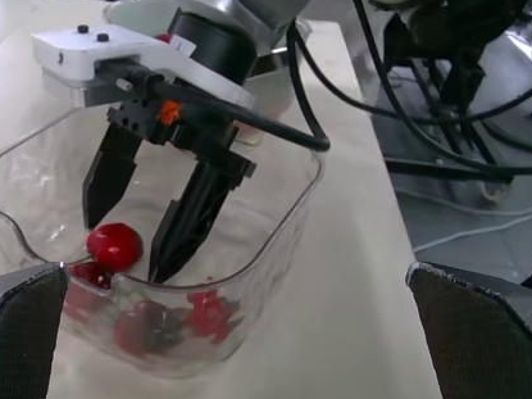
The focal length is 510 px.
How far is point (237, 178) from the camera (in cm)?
25.8
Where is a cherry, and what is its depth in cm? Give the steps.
Pixel: (113, 244)
Opposite edges: (97, 228), (133, 264)
Span in pixels = √((133 - 97)² + (264 - 228)²) = 51 px
Actual span ≈ 2.8 cm
Distance from the camera = focal length · actual span / span in pixels = 510 · 2.8 / 51 = 28.0 cm
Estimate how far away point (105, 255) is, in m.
0.282
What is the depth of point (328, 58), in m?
0.581
